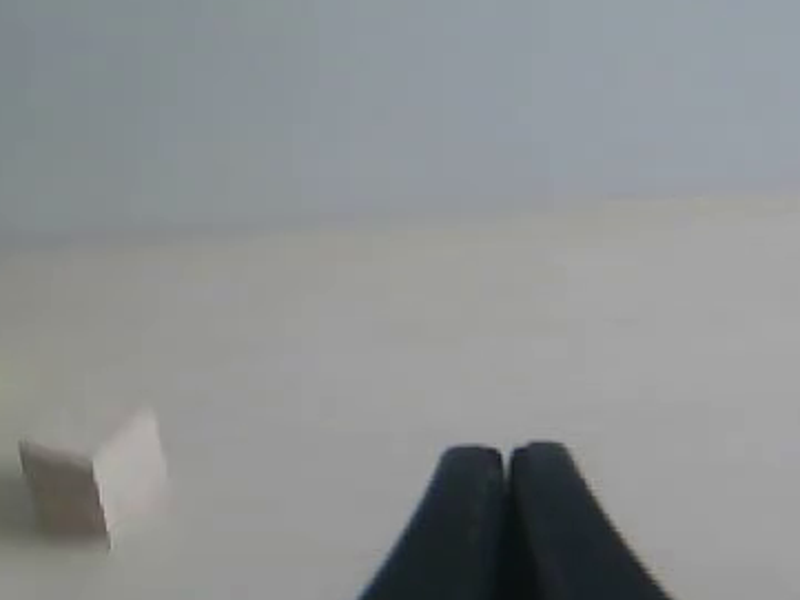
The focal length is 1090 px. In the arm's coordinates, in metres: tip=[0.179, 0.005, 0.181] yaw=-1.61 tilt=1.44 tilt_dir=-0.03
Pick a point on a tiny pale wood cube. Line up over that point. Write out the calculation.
Tiny pale wood cube: pixel (94, 466)
Going straight down, the gripper lands: below the picture
Offset right in the picture ≈ -0.167 m
Offset up in the picture ≈ 0.252 m
Picture right, in the arm's axes = (cos(yaw), sin(yaw)) = (cos(-1.61), sin(-1.61)) = (-0.039, -0.999)
Picture up, in the arm's axes = (-sin(yaw), cos(yaw)) = (0.999, -0.039)
Move = offset right × picture right + offset up × picture up = -0.167 × (-0.039, -0.999) + 0.252 × (0.999, -0.039) = (0.258, 0.157) m
Goal = tip + move = (0.179, 0.005) + (0.258, 0.157) = (0.437, 0.162) m
Distance to move = √(0.258² + 0.157²) = 0.302 m
Already lined up (within 0.02 m)? 0.302 ≥ 0.02, so no
